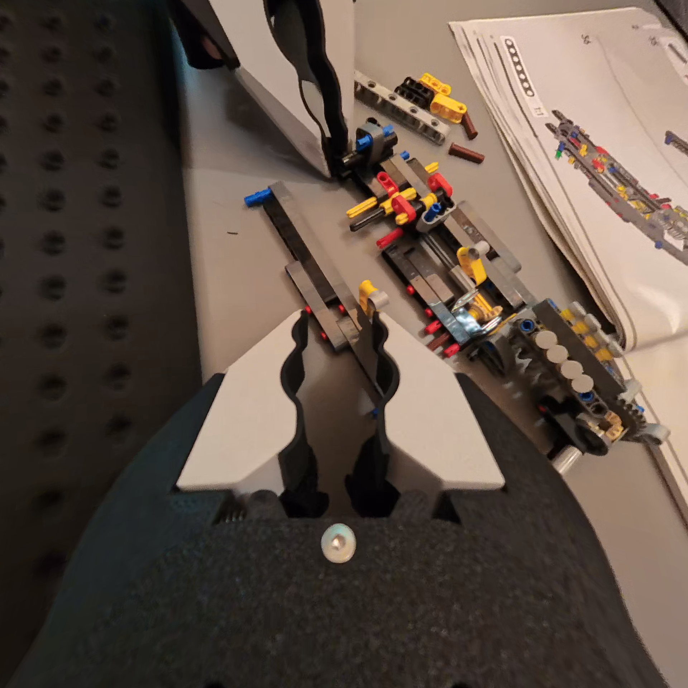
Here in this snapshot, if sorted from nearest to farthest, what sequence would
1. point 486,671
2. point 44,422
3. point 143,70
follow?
point 486,671
point 44,422
point 143,70

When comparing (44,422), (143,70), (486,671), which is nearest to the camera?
(486,671)

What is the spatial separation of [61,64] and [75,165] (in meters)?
0.061

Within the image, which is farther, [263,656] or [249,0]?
[249,0]

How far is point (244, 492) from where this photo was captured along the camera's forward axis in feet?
0.207

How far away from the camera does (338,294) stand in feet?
0.507

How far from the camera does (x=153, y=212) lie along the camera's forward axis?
0.141 meters

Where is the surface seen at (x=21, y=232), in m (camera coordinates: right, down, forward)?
(-0.142, -0.049, 0.127)

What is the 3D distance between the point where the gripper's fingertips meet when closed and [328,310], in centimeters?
0.8

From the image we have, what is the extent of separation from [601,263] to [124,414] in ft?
0.858

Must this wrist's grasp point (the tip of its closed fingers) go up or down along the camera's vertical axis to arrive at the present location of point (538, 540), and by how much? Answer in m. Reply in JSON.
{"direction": "down", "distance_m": 0.051}

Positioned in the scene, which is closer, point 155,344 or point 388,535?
point 388,535

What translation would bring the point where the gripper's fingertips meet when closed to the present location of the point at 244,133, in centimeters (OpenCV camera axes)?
(-6.1, -11.4, 2.5)

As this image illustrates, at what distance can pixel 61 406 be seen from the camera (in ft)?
0.376

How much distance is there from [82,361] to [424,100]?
0.808 ft

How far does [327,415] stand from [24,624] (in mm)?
127

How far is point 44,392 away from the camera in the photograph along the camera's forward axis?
0.377 feet

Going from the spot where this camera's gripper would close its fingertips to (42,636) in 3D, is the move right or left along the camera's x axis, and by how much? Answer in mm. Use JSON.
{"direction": "left", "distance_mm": 45}

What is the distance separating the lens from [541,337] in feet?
0.427

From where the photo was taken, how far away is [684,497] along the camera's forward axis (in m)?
0.155

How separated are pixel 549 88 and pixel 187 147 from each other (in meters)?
0.260

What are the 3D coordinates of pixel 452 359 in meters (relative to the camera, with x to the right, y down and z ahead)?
(0.061, 0.009, 0.161)

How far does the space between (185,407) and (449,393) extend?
7.6cm

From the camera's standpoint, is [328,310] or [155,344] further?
[328,310]

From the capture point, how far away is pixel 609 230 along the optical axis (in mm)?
182

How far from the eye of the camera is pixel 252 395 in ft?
0.280

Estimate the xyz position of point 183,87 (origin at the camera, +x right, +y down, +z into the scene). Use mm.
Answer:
(-100, -159, 179)
